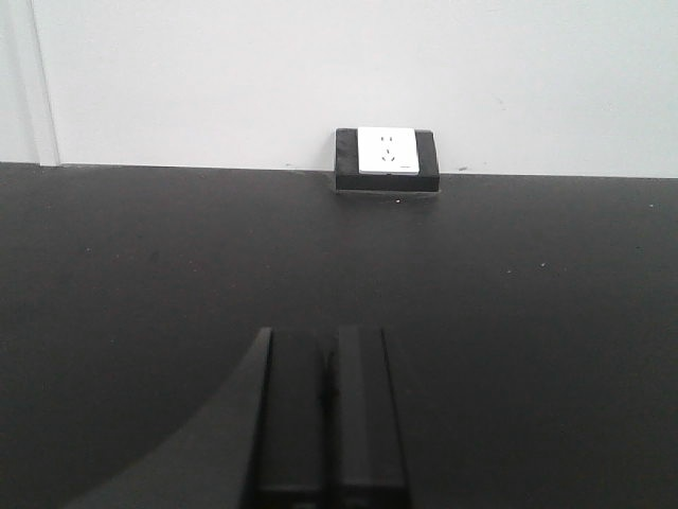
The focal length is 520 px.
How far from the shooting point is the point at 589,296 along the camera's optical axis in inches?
19.27

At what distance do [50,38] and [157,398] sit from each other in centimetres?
59.5

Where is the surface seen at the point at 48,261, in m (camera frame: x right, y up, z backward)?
(-0.273, -0.030, -0.520)

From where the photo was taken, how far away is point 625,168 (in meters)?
0.825

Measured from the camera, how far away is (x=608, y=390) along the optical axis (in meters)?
0.369

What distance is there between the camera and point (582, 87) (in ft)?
2.525

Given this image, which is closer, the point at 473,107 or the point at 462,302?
the point at 462,302

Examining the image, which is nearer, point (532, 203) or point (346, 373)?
point (346, 373)

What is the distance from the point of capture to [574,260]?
1.821 feet

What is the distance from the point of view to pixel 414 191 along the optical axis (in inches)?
28.93

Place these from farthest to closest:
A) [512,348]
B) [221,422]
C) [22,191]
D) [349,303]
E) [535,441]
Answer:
[22,191]
[349,303]
[512,348]
[535,441]
[221,422]

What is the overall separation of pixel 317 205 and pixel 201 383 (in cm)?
35.5

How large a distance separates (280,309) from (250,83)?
42.1 cm

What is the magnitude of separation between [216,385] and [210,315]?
89 millimetres

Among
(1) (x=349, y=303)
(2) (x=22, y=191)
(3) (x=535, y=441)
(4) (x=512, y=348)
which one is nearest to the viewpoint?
(3) (x=535, y=441)

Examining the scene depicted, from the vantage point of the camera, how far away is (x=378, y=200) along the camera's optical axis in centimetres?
70.1

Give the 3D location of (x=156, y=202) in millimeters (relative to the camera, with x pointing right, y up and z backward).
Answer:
(-215, 38, -671)

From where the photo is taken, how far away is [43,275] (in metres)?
0.495

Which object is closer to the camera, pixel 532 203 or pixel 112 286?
pixel 112 286

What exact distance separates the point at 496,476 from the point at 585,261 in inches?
12.99

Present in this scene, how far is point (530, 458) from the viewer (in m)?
0.311

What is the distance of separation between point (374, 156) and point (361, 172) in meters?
0.034

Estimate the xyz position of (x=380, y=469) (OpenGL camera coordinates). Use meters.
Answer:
(0.008, -0.035, -0.078)
